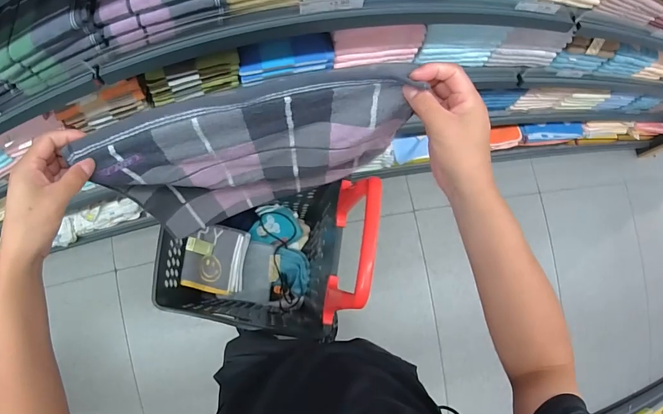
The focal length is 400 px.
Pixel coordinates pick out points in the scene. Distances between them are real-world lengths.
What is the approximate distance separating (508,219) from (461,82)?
13.5 centimetres

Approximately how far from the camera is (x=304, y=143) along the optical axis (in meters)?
0.448

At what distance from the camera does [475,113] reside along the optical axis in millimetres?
346

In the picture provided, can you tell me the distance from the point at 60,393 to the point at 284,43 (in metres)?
0.721

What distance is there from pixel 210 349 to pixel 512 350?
1331 millimetres

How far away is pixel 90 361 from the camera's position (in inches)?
57.96

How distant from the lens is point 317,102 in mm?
367

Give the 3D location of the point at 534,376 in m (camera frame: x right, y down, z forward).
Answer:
(0.221, 0.169, 0.353)

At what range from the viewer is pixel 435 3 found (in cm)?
64.0

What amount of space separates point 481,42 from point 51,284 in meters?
1.988

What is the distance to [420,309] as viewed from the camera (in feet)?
5.124

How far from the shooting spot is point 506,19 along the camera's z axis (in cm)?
70.2

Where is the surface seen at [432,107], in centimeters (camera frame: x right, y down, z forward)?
(9.2, -9.4, 34.9)

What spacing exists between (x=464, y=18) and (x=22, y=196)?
78.1 centimetres

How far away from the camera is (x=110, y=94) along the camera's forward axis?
27.82 inches

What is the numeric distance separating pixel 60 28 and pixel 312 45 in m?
0.483

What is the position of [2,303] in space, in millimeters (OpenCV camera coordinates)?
(-287, 69, 249)

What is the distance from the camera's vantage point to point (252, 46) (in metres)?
0.752
